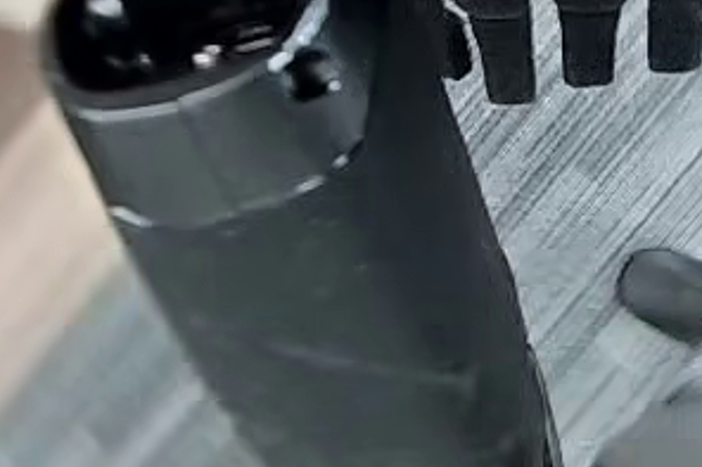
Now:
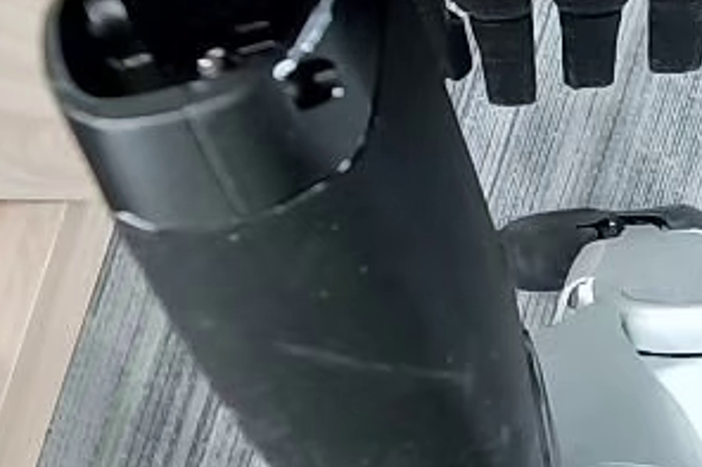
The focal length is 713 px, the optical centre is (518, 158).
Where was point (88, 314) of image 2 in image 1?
hidden
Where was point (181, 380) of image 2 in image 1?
hidden
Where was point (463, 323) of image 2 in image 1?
on the gripper
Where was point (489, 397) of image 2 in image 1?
on the gripper
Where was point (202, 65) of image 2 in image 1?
on the gripper
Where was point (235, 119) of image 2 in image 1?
on the gripper
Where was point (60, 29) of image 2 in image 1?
on the gripper
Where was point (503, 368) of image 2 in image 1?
on the gripper
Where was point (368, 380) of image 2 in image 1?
on the gripper
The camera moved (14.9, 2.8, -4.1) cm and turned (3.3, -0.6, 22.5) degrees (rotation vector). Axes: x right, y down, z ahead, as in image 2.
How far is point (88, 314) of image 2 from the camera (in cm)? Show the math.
In image 1: hidden, so can't triangulate
Depth ≈ 66.5 cm
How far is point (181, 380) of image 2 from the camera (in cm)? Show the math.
In image 1: hidden, so can't triangulate
Depth ≈ 65.4 cm
